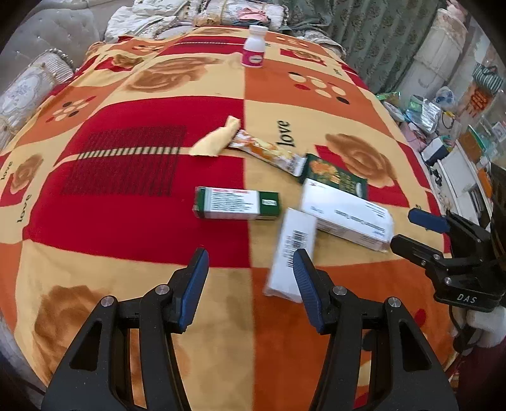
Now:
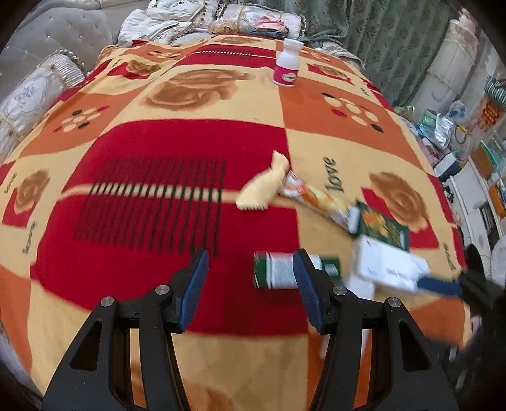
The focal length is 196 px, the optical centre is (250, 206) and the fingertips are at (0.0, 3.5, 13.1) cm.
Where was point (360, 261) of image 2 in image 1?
[303, 199]
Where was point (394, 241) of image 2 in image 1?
[348, 188]
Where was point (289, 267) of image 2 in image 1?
[226, 198]
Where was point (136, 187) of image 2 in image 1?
[113, 150]
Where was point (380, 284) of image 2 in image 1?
[325, 221]
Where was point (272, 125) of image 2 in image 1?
[232, 97]
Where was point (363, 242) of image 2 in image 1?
[307, 184]
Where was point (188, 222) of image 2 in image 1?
[150, 171]
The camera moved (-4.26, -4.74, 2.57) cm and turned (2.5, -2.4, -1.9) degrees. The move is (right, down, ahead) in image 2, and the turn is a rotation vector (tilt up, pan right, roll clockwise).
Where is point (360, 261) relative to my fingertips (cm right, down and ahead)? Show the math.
In image 1: (303, 199)
Lens distortion: too large to triangulate
Depth by eye ≈ 15.2 cm
Right of the camera ≈ 10.0 cm
Down from the camera ≈ 5.0 cm
Offset = (right, down, depth) − fingertips = (10.0, 5.0, 15.2) − (0.0, 3.5, 13.1) = (10.0, 1.5, 2.1) cm
Between the fingers? no
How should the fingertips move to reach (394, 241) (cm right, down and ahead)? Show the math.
In image 1: (348, 188)
Lens distortion: too large to triangulate
Depth by eye ≈ 17.8 cm
Right of the camera ≈ 16.7 cm
Down from the camera ≈ 4.0 cm
Offset = (right, down, depth) − fingertips = (16.7, 4.0, 17.8) − (0.0, 3.5, 13.1) = (16.7, 0.5, 4.7) cm
Between the fingers? no
